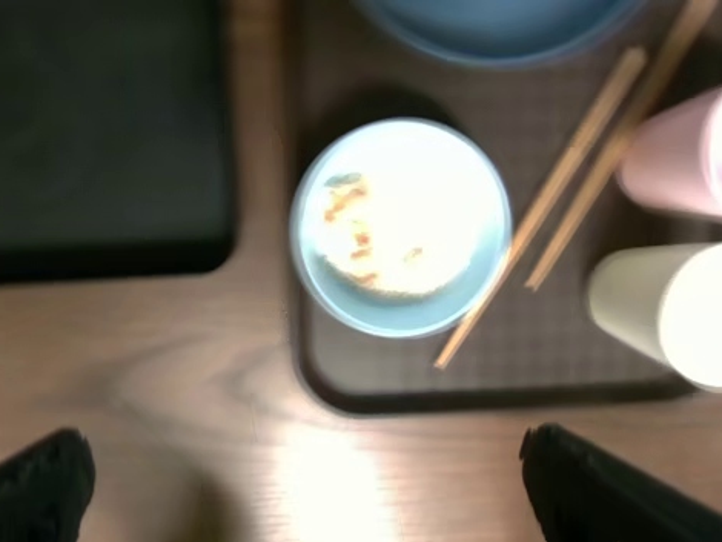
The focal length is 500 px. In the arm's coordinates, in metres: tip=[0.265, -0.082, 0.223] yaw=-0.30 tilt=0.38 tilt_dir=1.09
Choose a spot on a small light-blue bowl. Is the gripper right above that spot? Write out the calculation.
Small light-blue bowl: at (401, 228)
Where the gripper would land: (276, 298)
Error right in the picture ≈ 0.077 m
Error up in the picture ≈ 0.047 m
Picture right, in the arm's axes = (cos(yaw), sin(yaw)) = (cos(-0.30), sin(-0.30)) = (0.955, -0.296)
Picture up, in the arm's axes = (-sin(yaw), cos(yaw)) = (0.296, 0.955)
Move = error right × picture right + error up × picture up = 0.077 × (0.955, -0.296) + 0.047 × (0.296, 0.955) = (0.087, 0.022) m
New position = tip + move = (0.265, -0.082) + (0.087, 0.022) = (0.352, -0.060) m
Distance to move = √(0.087² + 0.022²) = 0.090 m
Lined up (within 0.02 m)? 0.090 ≥ 0.02, so no
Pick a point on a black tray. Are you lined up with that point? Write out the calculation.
Black tray: at (8, 138)
Where the gripper would land: (276, 298)
Error right in the picture ≈ -0.166 m
Error up in the picture ≈ 0.099 m
Picture right, in the arm's axes = (cos(yaw), sin(yaw)) = (cos(-0.30), sin(-0.30)) = (0.955, -0.296)
Picture up, in the arm's axes = (-sin(yaw), cos(yaw)) = (0.296, 0.955)
Move = error right × picture right + error up × picture up = -0.166 × (0.955, -0.296) + 0.099 × (0.296, 0.955) = (-0.129, 0.144) m
New position = tip + move = (0.265, -0.082) + (-0.129, 0.144) = (0.136, 0.062) m
Distance to move = √((-0.129)² + 0.144²) = 0.193 m
Lined up (within 0.02 m)? 0.193 ≥ 0.02, so no
